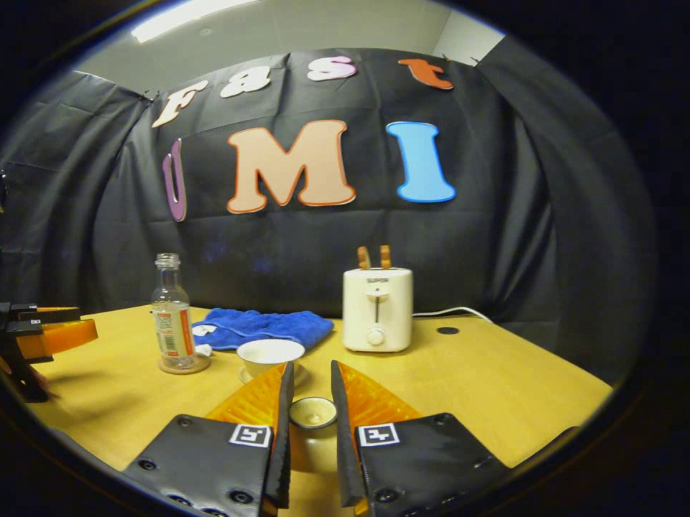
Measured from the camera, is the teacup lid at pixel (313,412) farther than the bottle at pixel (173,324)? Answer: No
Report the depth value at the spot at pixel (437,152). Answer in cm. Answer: 57 centimetres
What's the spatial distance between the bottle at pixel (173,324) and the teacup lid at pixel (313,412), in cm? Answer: 28 centimetres
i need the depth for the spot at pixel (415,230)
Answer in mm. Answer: 596 millimetres
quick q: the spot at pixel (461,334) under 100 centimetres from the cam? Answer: Yes
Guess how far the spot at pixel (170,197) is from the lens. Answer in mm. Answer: 634 millimetres
